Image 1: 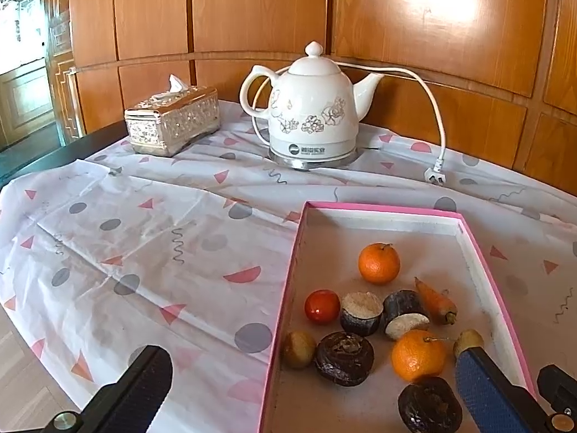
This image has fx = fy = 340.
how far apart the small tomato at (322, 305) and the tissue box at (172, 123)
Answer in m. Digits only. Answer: 0.483
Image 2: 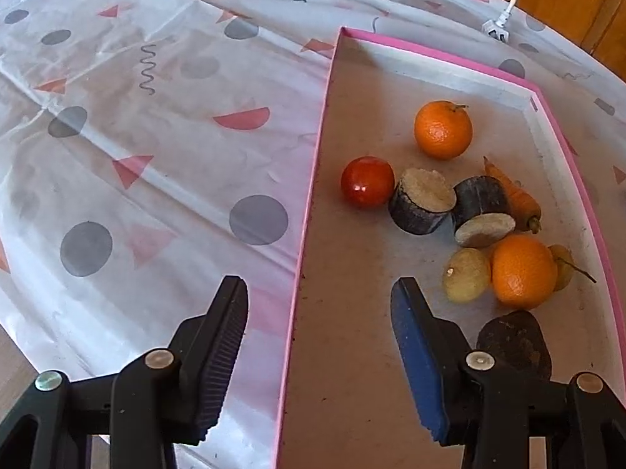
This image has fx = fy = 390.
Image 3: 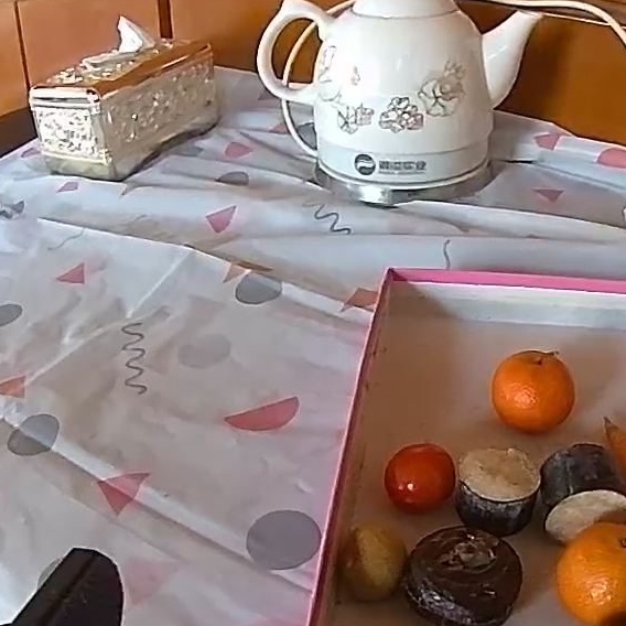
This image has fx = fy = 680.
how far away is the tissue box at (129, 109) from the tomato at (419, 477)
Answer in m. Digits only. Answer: 0.488
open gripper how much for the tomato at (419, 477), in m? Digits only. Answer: 0.029
